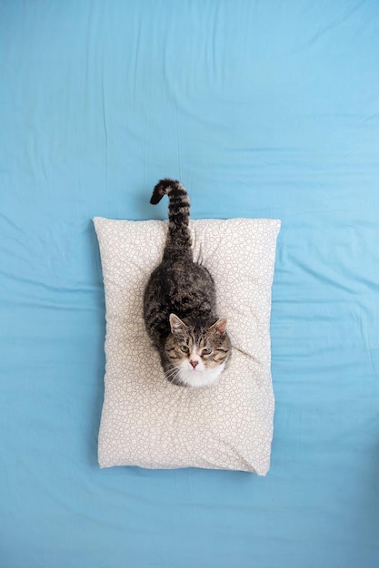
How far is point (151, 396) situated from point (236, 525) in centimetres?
52

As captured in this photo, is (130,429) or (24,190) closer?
(130,429)

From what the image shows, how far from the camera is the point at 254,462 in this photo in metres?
1.52

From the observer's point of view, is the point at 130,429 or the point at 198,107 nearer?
the point at 130,429

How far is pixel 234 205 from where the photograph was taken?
1.77 m

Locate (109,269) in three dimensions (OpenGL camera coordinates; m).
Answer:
(-0.28, 0.05, -1.66)

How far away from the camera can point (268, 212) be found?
5.76 ft

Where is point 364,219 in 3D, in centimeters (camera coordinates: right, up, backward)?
(64, 24, -173)

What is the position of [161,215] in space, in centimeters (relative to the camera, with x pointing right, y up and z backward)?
(-11, 26, -179)

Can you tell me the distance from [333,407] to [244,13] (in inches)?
60.4

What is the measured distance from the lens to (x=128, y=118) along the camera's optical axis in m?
1.85

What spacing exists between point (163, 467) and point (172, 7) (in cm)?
174

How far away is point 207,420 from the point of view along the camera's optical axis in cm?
151

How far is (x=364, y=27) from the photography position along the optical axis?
1.82 metres

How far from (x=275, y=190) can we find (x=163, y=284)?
588 millimetres

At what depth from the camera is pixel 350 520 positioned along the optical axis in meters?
1.55

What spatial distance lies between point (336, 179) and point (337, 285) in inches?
15.6

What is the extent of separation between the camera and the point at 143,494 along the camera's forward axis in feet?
5.32

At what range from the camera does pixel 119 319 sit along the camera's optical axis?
1641mm

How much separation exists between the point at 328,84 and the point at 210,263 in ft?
2.78
